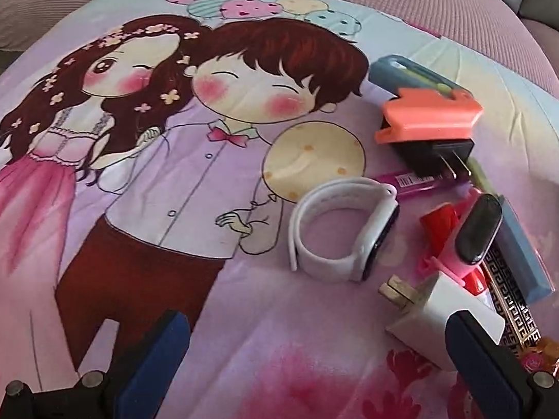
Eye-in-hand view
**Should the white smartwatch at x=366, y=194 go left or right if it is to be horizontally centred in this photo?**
left

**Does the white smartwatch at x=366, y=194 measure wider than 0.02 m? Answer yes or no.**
Yes

